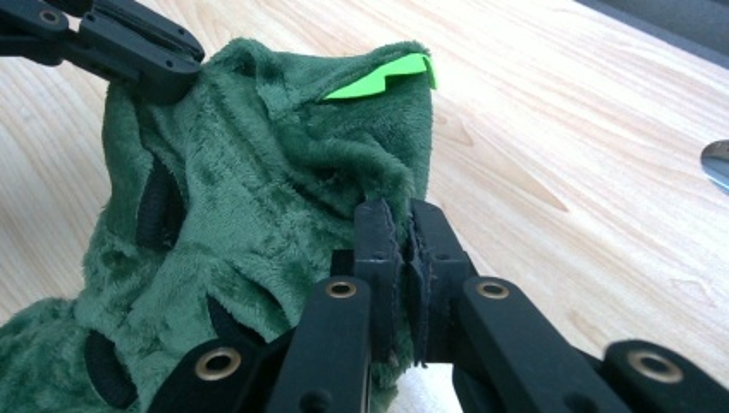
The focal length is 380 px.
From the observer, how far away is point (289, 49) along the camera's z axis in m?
0.307

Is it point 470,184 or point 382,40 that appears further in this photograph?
point 382,40

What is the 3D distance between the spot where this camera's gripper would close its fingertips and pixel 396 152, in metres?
0.024

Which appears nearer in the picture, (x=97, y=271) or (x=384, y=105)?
(x=384, y=105)

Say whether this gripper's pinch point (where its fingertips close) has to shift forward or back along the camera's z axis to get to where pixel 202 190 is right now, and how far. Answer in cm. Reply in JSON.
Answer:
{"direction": "forward", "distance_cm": 1.8}

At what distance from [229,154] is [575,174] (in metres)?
0.211

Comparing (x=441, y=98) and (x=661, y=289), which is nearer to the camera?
(x=661, y=289)

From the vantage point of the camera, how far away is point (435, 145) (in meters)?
0.253

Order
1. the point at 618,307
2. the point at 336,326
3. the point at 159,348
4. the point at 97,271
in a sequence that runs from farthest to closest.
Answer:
1. the point at 618,307
2. the point at 97,271
3. the point at 159,348
4. the point at 336,326

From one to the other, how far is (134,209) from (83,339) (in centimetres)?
5.3

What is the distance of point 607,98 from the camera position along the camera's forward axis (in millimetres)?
267

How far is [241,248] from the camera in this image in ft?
0.375

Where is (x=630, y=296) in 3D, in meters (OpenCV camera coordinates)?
(0.143, 0.049, 0.199)

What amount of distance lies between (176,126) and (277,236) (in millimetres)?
79

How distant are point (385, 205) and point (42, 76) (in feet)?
1.161

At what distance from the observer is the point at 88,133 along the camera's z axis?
27.0 centimetres

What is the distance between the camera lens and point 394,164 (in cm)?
10.1

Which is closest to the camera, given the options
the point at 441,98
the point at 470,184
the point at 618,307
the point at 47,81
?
the point at 618,307

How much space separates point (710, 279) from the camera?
0.201 m

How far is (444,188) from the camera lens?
23.6cm

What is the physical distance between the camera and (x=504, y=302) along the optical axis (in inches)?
2.66

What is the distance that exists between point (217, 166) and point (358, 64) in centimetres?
6.1

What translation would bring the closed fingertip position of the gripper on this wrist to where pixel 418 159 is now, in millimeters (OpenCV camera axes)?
(8, -21, 3)

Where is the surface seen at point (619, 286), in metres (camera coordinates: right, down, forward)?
(0.139, 0.044, 0.201)

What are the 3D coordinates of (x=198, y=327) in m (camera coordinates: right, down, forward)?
(-0.049, 0.036, 0.111)

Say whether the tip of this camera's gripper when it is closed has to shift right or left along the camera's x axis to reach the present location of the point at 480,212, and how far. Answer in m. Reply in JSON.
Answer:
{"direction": "right", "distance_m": 0.062}

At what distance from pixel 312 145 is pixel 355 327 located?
0.237ft
